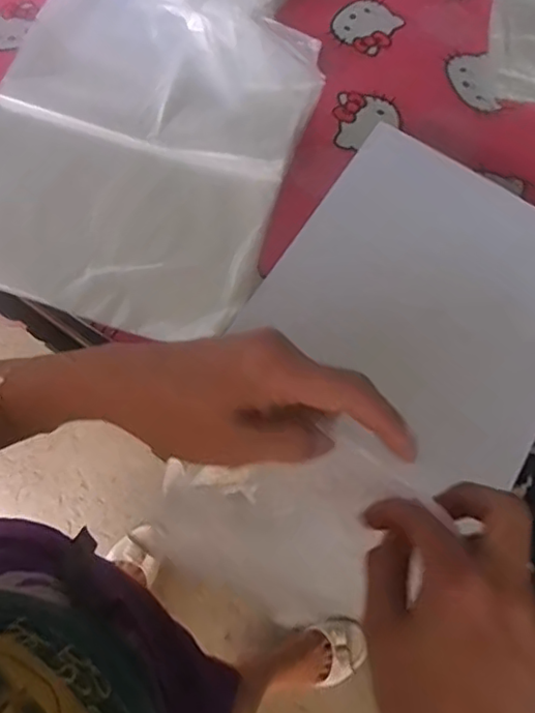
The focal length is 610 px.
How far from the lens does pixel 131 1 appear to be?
65.5cm

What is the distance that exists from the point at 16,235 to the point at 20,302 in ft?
0.222

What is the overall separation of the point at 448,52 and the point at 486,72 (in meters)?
0.052

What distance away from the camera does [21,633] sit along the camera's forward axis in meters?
0.371

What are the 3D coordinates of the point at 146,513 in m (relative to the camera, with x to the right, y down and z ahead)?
(-0.273, 0.338, 1.421)

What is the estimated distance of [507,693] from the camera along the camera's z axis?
29.8 centimetres

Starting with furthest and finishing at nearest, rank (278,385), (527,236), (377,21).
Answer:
(377,21), (527,236), (278,385)

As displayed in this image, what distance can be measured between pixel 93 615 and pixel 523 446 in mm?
363

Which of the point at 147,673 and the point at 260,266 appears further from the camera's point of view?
the point at 260,266

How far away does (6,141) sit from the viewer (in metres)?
0.600

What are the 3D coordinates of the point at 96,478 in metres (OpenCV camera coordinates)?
(-0.390, 0.269, 1.425)

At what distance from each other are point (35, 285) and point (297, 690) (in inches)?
42.18

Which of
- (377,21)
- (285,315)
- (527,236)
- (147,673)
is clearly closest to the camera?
(147,673)

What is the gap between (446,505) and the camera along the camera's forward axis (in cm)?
36.7

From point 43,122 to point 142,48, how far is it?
0.145m

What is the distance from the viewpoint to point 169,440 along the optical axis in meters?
0.298

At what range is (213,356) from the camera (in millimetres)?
299

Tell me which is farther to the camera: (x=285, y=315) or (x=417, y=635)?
(x=285, y=315)

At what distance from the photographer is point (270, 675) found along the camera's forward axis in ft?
3.990

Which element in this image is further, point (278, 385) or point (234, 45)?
point (234, 45)

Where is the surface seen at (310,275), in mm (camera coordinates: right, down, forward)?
(39, -77, 577)

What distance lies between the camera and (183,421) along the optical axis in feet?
0.970

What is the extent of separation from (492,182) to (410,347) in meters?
0.204
